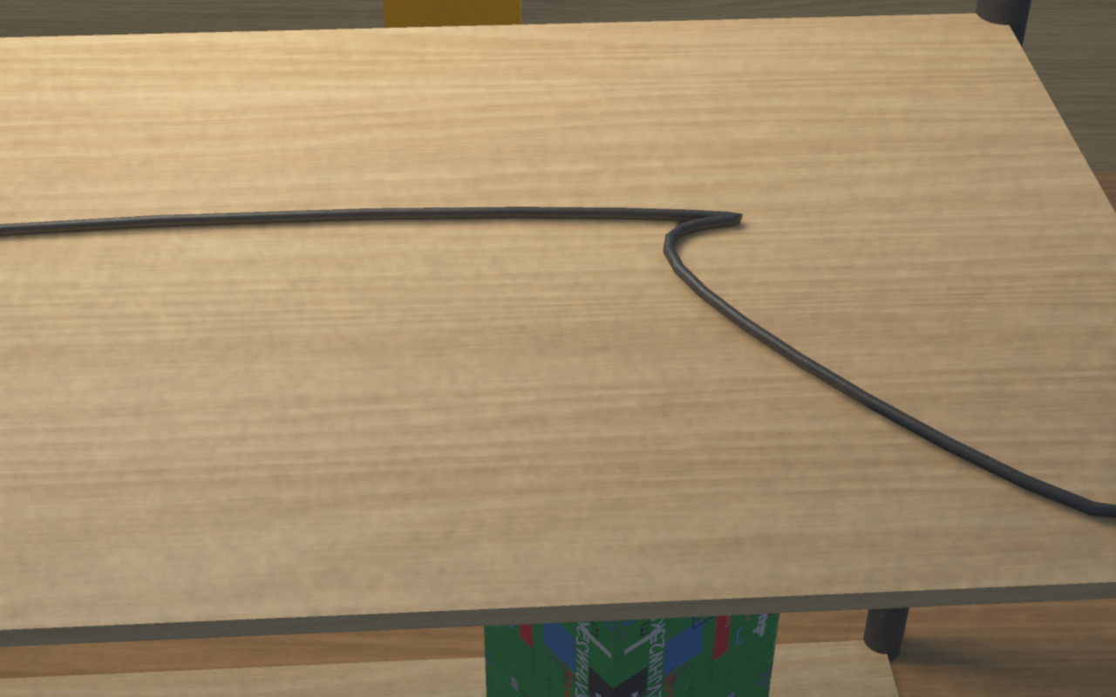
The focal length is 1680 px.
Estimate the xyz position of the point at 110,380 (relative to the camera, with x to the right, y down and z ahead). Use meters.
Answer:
(-0.104, 0.007, 0.388)

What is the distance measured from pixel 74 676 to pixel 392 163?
341 mm

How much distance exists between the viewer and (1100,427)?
0.377m

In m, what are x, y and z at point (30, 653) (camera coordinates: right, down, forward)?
(-0.225, 0.130, 0.715)

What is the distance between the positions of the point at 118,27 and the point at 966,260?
245.3 cm

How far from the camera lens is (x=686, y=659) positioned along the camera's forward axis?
1.795 ft

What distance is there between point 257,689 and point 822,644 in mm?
238

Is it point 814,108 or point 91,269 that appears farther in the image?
point 814,108

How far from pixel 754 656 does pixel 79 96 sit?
288mm

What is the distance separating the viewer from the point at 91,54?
507mm

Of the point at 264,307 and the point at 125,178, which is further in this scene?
the point at 125,178

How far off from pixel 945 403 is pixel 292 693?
1.279ft

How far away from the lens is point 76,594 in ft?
1.102

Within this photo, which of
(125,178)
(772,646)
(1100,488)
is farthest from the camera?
(772,646)

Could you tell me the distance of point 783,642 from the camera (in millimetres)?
722

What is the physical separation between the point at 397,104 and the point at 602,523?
0.589ft

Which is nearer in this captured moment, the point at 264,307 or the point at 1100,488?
the point at 1100,488

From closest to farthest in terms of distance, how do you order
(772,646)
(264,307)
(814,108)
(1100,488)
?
(1100,488)
(264,307)
(814,108)
(772,646)

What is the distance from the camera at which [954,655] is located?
2.351 feet

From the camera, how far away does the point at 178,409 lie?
0.380m

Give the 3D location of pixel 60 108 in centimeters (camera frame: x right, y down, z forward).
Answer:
(-14.3, -6.9, 48.2)

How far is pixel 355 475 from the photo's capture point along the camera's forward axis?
363mm

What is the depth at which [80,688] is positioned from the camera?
69.4cm
